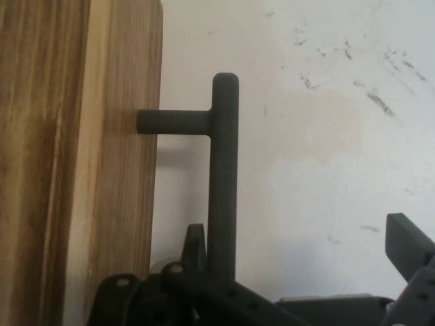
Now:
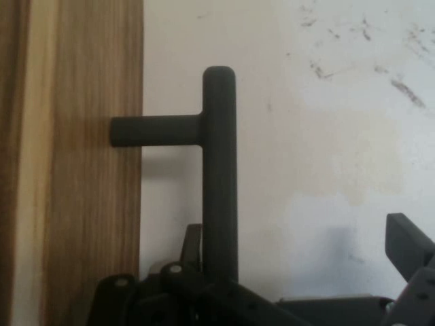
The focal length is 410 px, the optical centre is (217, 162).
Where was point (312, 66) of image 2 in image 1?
[302, 78]
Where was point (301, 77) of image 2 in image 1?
[292, 87]
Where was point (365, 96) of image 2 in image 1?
[345, 105]
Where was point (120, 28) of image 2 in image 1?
[147, 40]
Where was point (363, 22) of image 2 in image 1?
[346, 43]
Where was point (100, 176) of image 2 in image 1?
[129, 156]
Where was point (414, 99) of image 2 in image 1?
[385, 109]
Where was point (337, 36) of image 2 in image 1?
[323, 54]
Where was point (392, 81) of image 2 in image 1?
[368, 93]
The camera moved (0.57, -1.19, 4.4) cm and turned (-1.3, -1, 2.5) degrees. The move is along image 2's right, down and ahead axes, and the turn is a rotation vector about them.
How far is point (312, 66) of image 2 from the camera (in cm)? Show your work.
Match in image 1: (302, 78)
Lens distortion: small
Without the rotation = (302, 78) rotated by (1.3, 1, -2.5) degrees = (306, 64)
Parallax in x = 306 - 312 = -6 px, too small to triangulate
Estimated depth: about 24.3 cm
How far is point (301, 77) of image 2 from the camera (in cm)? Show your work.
Match in image 1: (292, 87)
Lens distortion: small
Without the rotation = (292, 87) rotated by (1.3, 1, -2.5) degrees = (296, 74)
Parallax in x = 296 - 301 = -5 px, too small to triangulate
Estimated depth: about 24.3 cm
